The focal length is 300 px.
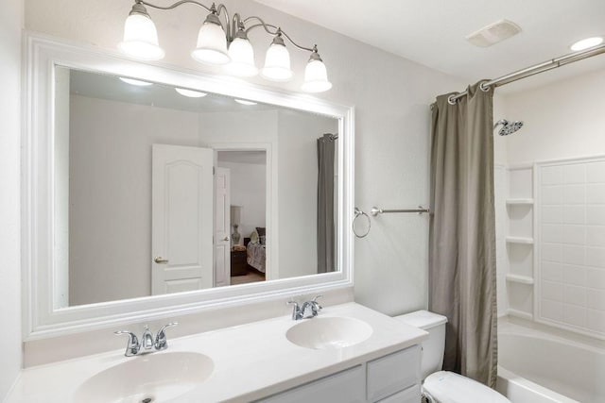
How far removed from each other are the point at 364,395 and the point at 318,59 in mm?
1466

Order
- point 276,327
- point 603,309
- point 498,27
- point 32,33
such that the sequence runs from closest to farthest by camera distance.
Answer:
point 32,33, point 276,327, point 498,27, point 603,309

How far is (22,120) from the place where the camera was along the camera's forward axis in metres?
0.97

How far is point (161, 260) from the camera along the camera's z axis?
1276 mm

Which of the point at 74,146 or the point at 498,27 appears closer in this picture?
the point at 74,146

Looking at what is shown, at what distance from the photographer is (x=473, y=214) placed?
1.78m

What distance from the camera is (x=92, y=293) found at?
1.12 m

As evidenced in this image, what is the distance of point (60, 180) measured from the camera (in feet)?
3.53

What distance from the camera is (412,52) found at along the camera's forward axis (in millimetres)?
1945

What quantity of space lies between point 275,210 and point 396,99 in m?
1.12

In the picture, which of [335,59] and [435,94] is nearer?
[335,59]

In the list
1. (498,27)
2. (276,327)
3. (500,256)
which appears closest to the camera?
(276,327)

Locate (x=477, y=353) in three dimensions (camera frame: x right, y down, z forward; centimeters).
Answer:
(104, 90, 178)

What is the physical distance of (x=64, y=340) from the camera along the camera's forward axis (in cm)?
105

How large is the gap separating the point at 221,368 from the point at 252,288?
1.49 ft

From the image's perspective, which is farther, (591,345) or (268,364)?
(591,345)

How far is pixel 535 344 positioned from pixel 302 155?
2.36 meters

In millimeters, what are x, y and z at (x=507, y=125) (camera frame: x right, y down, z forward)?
(1377, -509, 2018)

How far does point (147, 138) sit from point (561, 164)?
2.91 m

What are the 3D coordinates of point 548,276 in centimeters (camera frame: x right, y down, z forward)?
(200, 61, 243)

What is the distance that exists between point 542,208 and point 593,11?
148 centimetres

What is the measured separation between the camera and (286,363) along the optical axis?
3.41 ft

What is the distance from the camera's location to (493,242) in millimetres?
1755
